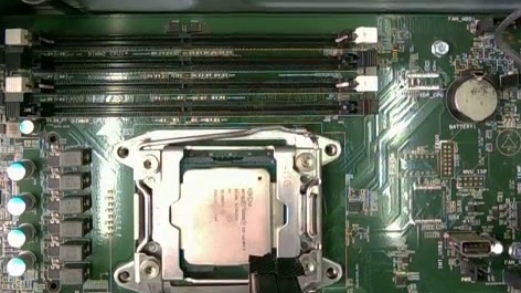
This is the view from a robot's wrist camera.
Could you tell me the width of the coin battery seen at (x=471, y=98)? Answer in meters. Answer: 0.023 m.
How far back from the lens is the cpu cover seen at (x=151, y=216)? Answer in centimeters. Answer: 19.3 cm.
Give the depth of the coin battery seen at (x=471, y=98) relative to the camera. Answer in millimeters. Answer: 197 mm.
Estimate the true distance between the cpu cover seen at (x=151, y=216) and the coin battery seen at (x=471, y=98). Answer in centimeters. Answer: 15.3 cm.
